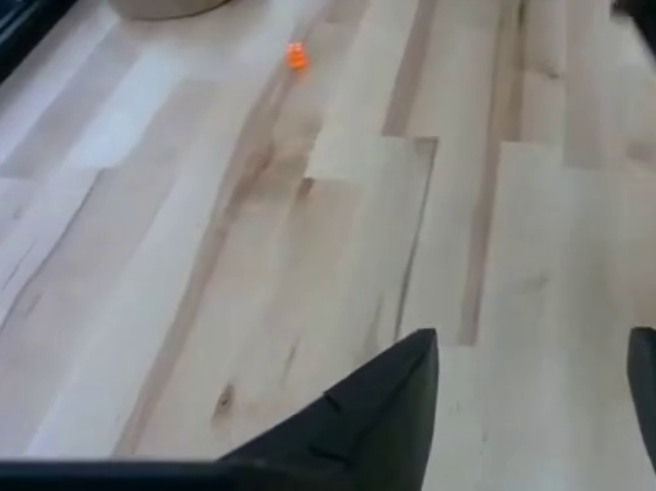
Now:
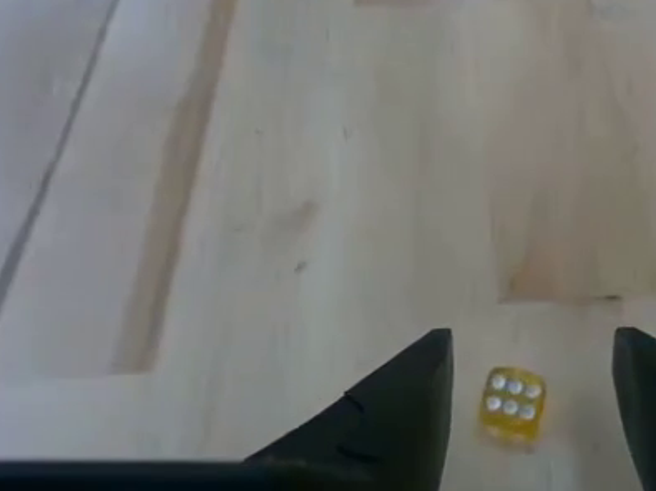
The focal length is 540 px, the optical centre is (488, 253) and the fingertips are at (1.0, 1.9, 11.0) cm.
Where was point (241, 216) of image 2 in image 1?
[511, 279]
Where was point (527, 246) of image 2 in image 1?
[650, 313]
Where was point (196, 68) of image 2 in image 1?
[481, 193]
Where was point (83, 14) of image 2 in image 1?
[420, 154]
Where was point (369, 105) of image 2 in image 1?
[572, 226]
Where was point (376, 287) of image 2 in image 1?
[576, 326]
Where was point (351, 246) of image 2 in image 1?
[564, 302]
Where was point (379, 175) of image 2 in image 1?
[577, 266]
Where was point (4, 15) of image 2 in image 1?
[379, 152]
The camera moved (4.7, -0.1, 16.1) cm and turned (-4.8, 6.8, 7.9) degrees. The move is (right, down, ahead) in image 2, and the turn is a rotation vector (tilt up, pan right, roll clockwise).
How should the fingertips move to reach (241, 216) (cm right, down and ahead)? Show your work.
Match in image 1: (511, 279)
Lens distortion: small
With the camera's turn undone = (511, 279) rotated by (4.8, -6.8, -7.9) degrees = (447, 235)
Disparity in x = 447 - 241 = 206 px
Pixels from centre = 447 - 488 = -41 px
Depth = (focal length · move right - pixels from centre · move ahead) / disparity = (540 · 4.7 - (-41) · 16.1) / 206 = (2538 - (-660.1)) / 206 = 3198.1 / 206 = 15.5 cm
Right of the camera = (x - centre x) · depth / focal length = (241 - 488) · 15.5 / 540 = -7.1 cm
Down from the camera = (y - centre y) · depth / focal length = (216 - 253) · 15.5 / 540 = -1.1 cm
Offset = (right, down, depth) - fingertips = (-7.1, -1.1, 15.5) - (1.0, 1.9, 11.0) = (-8.1, -3.0, 4.5) cm
Between the fingers? no
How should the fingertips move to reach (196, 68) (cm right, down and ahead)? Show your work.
Match in image 1: (481, 193)
Lens distortion: small
With the camera's turn undone = (481, 193) rotated by (4.8, -6.8, -7.9) degrees = (405, 152)
Disparity in x = 405 - 196 = 209 px
Pixels from centre = 405 - 488 = -83 px
Depth = (focal length · move right - pixels from centre · move ahead) / disparity = (540 · 4.7 - (-83) · 16.1) / 209 = (2538 - (-1336.3)) / 209 = 3874.3 / 209 = 18.5 cm
Right of the camera = (x - centre x) · depth / focal length = (196 - 488) · 18.5 / 540 = -10.0 cm
Down from the camera = (y - centre y) · depth / focal length = (68 - 253) · 18.5 / 540 = -6.3 cm
Offset = (right, down, depth) - fingertips = (-10.0, -6.3, 18.5) - (1.0, 1.9, 11.0) = (-11.0, -8.2, 7.5) cm
Between the fingers? no
